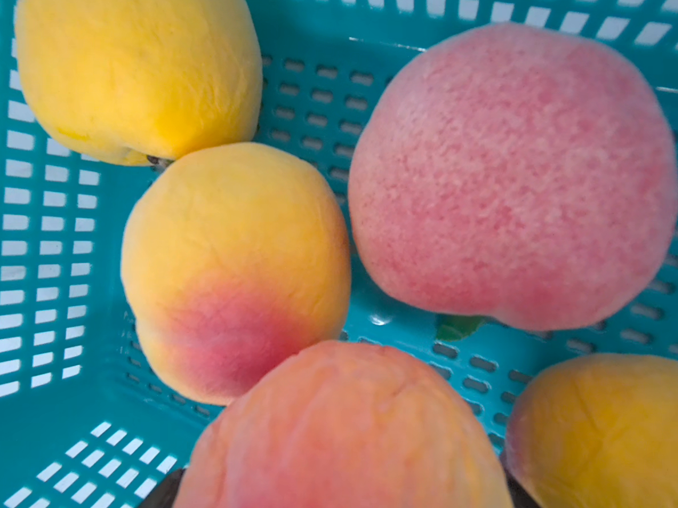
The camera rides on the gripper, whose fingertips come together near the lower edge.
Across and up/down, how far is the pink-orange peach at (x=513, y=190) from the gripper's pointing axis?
right: 36 millimeters, then up: 66 millimeters

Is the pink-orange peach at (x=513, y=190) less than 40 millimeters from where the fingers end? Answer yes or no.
no

